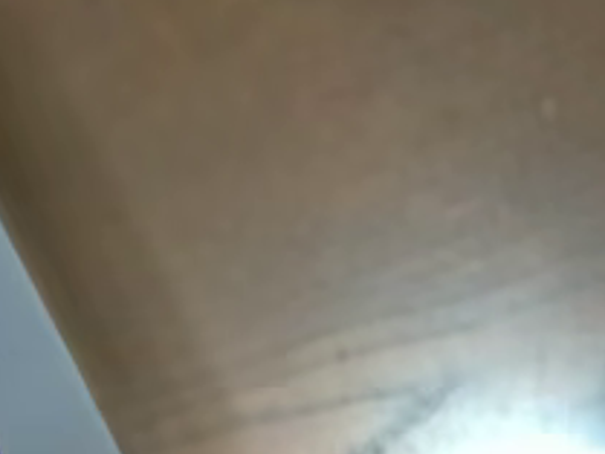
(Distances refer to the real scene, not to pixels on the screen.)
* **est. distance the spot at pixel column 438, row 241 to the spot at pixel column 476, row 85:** 5.0 cm
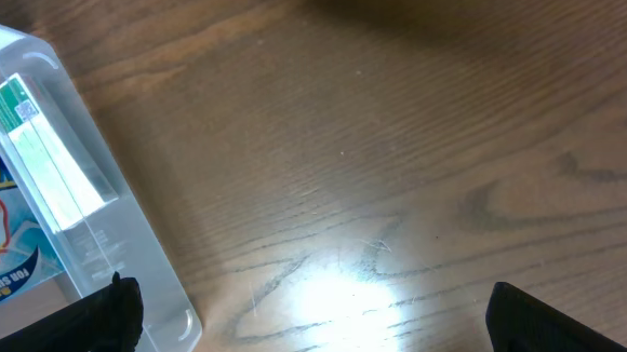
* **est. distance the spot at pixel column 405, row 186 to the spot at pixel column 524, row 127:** 9.8 cm
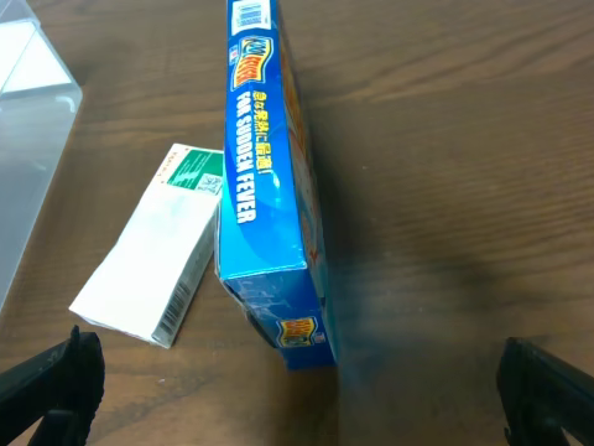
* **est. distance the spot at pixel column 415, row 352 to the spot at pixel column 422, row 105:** 17.2 cm
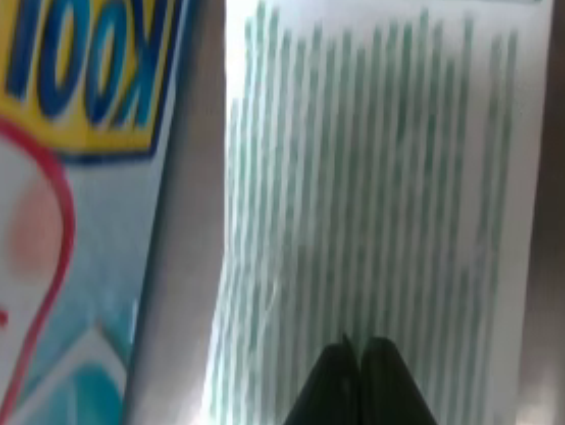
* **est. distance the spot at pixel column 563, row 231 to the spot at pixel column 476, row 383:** 3.3 cm
